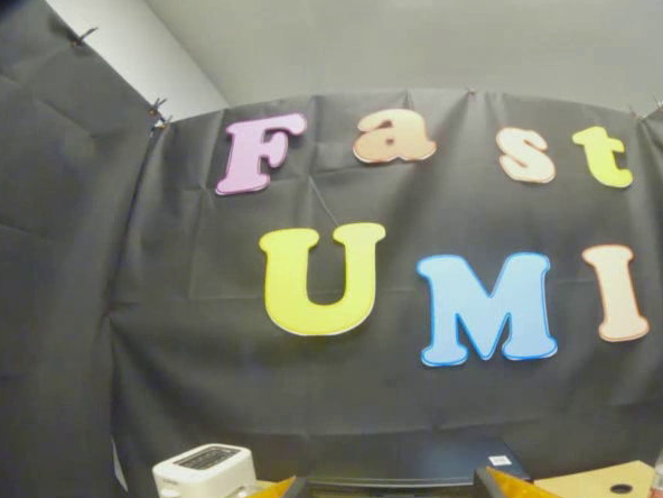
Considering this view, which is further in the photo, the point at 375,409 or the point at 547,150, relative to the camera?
the point at 547,150

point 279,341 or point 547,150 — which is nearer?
point 279,341

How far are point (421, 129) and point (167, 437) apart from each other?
138.0cm

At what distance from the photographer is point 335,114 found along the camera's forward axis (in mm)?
1266

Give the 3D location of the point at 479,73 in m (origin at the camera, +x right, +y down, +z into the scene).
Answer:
(0.872, -1.337, 1.918)

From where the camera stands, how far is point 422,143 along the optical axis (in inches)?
44.78

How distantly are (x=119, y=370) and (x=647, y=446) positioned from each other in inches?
62.52

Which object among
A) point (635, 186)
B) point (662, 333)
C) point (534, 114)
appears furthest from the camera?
point (534, 114)

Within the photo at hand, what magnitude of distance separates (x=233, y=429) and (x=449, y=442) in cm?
57.9

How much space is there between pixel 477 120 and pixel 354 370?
1049mm

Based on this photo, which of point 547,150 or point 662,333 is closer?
point 662,333

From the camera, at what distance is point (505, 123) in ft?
3.718

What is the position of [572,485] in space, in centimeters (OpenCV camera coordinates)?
(55.9, 60.4, 51.7)

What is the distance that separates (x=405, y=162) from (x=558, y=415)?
0.955 meters

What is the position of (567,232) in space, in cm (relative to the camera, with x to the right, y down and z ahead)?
(69.6, -8.7, 91.2)

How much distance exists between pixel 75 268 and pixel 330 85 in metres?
2.197

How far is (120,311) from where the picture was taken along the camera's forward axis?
97.0 centimetres

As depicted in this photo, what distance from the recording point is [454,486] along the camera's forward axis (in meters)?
0.373

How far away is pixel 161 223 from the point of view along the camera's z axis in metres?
1.134

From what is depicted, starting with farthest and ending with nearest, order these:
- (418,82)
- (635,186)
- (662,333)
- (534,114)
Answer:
(418,82) > (534,114) > (635,186) > (662,333)

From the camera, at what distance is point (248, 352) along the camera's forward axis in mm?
899

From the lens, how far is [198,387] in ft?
2.878

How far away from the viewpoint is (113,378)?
2.870 feet
